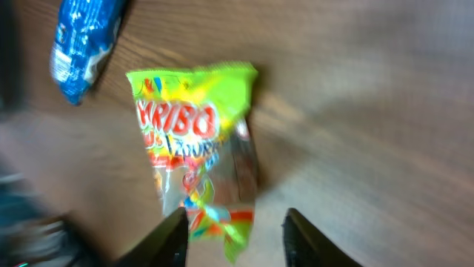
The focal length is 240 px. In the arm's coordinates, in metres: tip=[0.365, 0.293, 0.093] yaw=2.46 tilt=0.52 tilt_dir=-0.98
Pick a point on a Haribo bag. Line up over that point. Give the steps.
Haribo bag: at (193, 101)
Spot straight below the gripper: (299, 147)
Error right in the image ~ -0.077 m
Error up in the image ~ 0.031 m
Image right, in the arm's axes = (cos(yaw), sin(yaw)) = (cos(2.46), sin(2.46)) = (-0.777, 0.630)
Image up, in the arm's axes = (-sin(yaw), cos(yaw)) = (-0.630, -0.777)
Move = error right * image right + error up * image up = -0.077 * (-0.777, 0.630) + 0.031 * (-0.630, -0.777) = (0.040, -0.073) m
Target = tip + move = (0.365, 0.293) + (0.040, -0.073) = (0.405, 0.220) m
Length of the move = sqrt(0.040**2 + (-0.073)**2) = 0.083 m
Already lined up (within 0.02 m)? 0.083 >= 0.02, so no
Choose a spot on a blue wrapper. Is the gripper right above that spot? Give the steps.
Blue wrapper: at (89, 18)
Spot straight below the gripper: (299, 147)
Error right in the image ~ -0.192 m
Error up in the image ~ 0.099 m
Image right, in the arm's axes = (cos(yaw), sin(yaw)) = (cos(2.46), sin(2.46)) = (-0.777, 0.630)
Image up, in the arm's axes = (-sin(yaw), cos(yaw)) = (-0.630, -0.777)
Move = error right * image right + error up * image up = -0.192 * (-0.777, 0.630) + 0.099 * (-0.630, -0.777) = (0.087, -0.198) m
Target = tip + move = (0.365, 0.293) + (0.087, -0.198) = (0.452, 0.095) m
Length of the move = sqrt(0.087**2 + (-0.198)**2) = 0.216 m
Lined up (within 0.02 m)? 0.216 >= 0.02, so no
